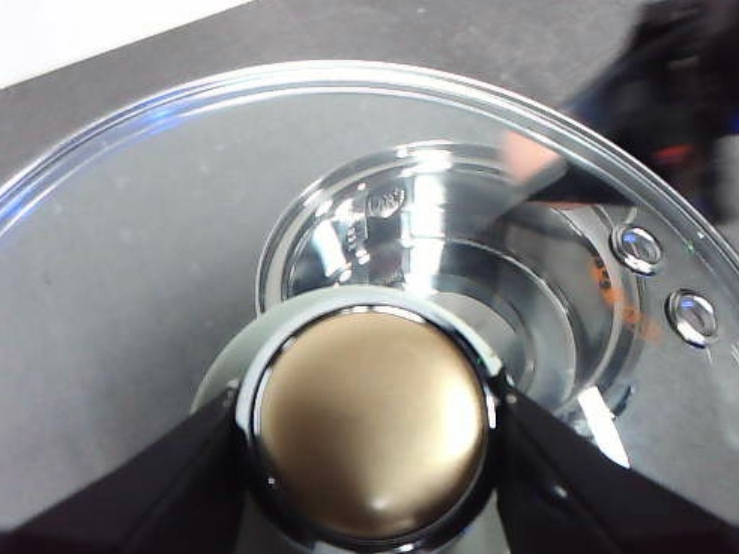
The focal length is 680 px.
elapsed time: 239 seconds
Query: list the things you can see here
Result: glass lid, round knob, grey surface, blurry dark object
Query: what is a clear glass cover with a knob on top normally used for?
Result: it's normally used to cover a pot or pan while cooking.
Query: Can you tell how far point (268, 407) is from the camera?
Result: 109 millimeters
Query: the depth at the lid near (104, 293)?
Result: 514 millimeters
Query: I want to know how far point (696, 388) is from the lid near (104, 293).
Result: 431 millimeters
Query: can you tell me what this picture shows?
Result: it's a close-up from above of a clear glass lid with a shiny metal-rimmed knob, over a grey surface with a blurry dark object off to the upper right.
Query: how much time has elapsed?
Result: 239 seconds
